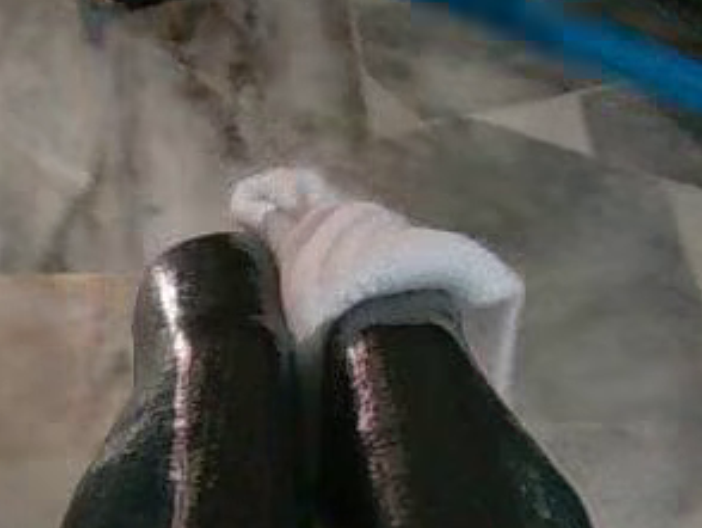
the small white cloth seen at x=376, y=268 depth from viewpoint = 8 centimeters.
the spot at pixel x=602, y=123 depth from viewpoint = 109 centimeters.
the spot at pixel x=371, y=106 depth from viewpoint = 108 centimeters.
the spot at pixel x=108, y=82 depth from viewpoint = 106 centimeters.
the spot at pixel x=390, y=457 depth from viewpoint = 6 centimeters.
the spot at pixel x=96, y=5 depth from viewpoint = 113 centimeters.
